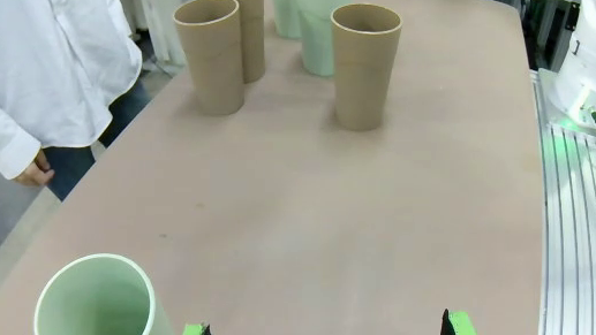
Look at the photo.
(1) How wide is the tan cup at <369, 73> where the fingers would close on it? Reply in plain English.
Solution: Close to 72 millimetres.
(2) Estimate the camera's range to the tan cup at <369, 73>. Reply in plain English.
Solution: I'd estimate 486 millimetres.
